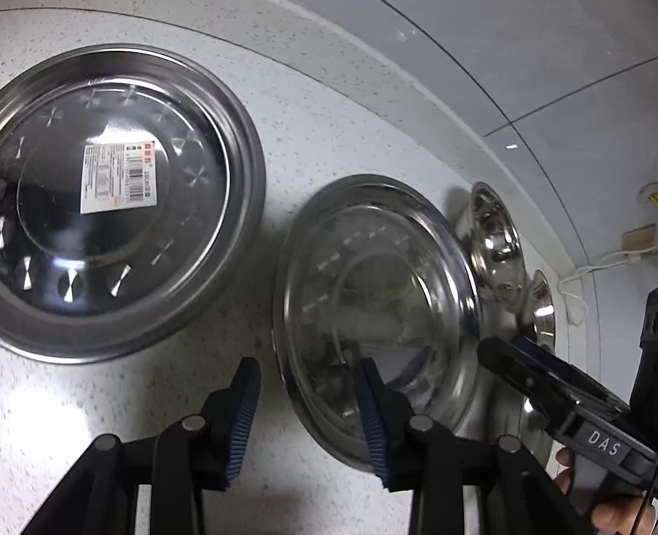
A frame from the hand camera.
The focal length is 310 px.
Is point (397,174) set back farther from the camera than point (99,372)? Yes
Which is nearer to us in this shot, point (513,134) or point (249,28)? Point (249,28) is closest.
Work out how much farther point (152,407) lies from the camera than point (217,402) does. About 2.3 centimeters.
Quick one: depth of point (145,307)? Point (145,307) sits about 10.8 centimeters away.
